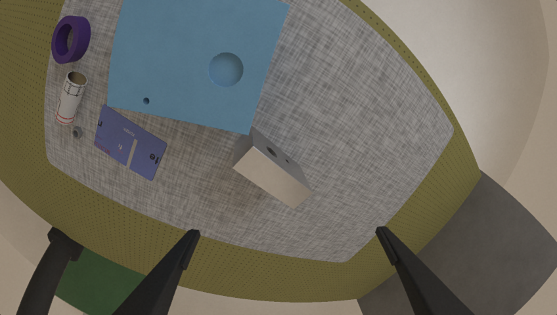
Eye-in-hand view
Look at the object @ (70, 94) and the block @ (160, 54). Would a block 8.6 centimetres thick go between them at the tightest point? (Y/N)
N
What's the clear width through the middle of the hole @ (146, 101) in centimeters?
0.5
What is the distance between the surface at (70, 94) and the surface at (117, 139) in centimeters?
7.2
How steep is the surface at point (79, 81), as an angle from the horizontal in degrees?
90
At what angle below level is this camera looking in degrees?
60
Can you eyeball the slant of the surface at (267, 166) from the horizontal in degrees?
0
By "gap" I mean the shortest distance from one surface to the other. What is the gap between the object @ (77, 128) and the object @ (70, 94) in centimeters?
0.9
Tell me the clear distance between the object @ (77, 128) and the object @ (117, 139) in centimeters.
2.0
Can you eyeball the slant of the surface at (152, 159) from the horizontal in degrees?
0
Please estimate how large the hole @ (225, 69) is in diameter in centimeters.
2.2
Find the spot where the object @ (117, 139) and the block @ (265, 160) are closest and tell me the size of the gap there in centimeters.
6.8
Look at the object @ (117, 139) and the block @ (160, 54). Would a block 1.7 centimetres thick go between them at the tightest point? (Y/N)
Y
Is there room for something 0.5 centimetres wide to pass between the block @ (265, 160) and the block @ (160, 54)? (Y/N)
Y
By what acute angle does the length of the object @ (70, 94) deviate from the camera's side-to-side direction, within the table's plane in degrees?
43
